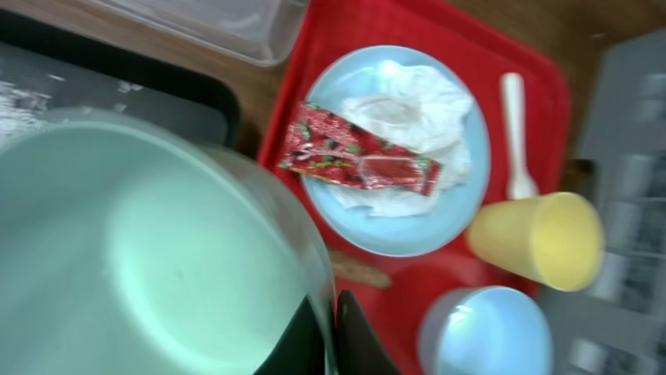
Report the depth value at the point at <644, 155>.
That's 33.4 centimeters.
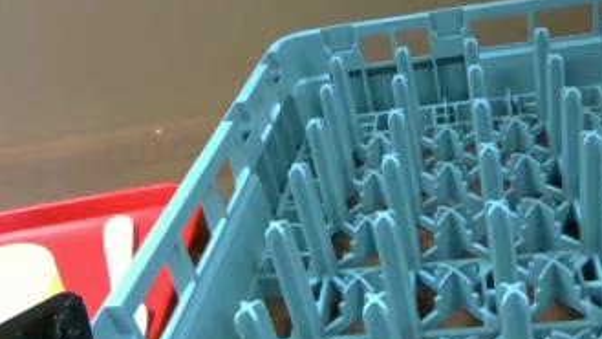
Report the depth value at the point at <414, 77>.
That's 48.6 centimeters.
